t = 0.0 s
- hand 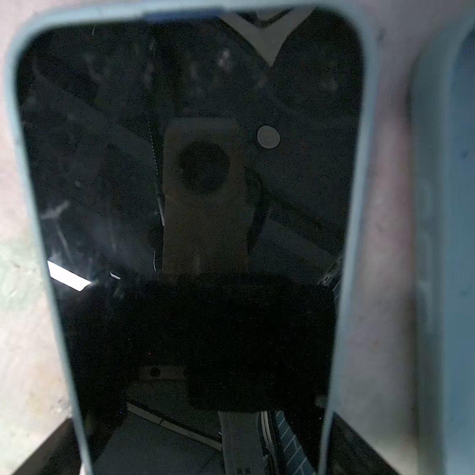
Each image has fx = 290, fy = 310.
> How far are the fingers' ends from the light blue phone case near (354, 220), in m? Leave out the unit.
0.078
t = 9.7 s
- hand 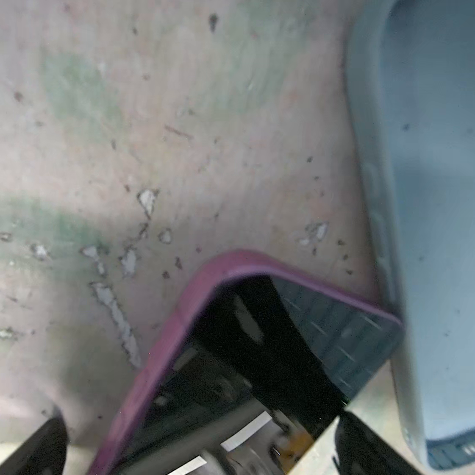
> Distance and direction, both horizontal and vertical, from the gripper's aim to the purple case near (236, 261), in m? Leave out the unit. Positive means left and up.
-0.012, 0.054
